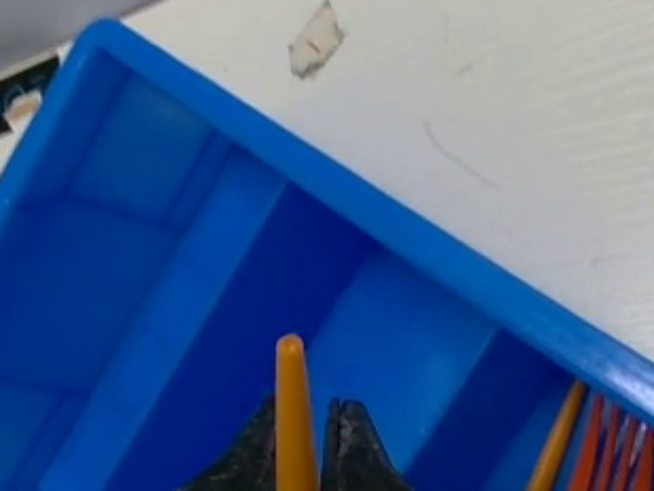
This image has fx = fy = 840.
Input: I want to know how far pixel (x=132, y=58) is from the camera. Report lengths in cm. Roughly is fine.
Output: 27 cm.
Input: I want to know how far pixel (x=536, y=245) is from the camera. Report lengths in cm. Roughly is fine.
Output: 27 cm.
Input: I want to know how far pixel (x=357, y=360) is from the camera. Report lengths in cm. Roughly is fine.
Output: 29 cm.
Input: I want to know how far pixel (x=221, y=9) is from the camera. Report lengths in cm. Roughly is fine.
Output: 37 cm.
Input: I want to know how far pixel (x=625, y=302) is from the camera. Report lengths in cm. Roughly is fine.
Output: 25 cm.
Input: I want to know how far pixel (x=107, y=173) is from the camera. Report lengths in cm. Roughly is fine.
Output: 31 cm.
